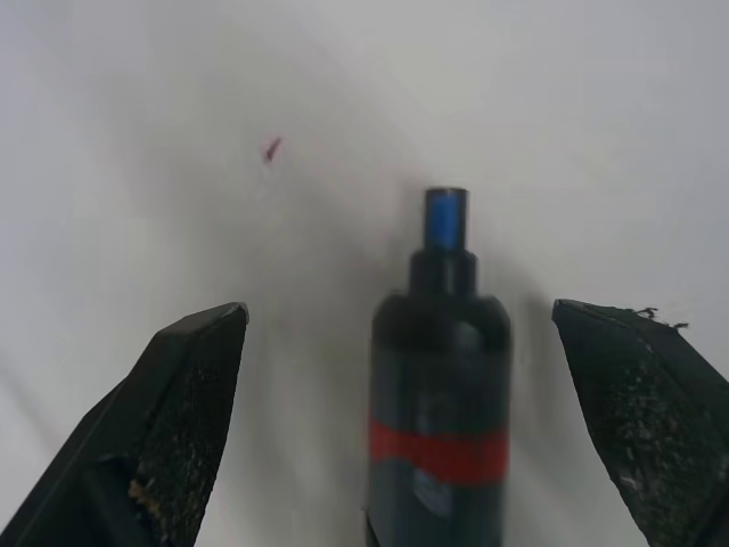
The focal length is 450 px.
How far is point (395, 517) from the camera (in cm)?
10.3
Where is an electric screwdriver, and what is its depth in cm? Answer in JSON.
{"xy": [437, 389], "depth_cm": 9.8}
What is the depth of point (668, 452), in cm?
6.5
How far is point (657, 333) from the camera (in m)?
0.072
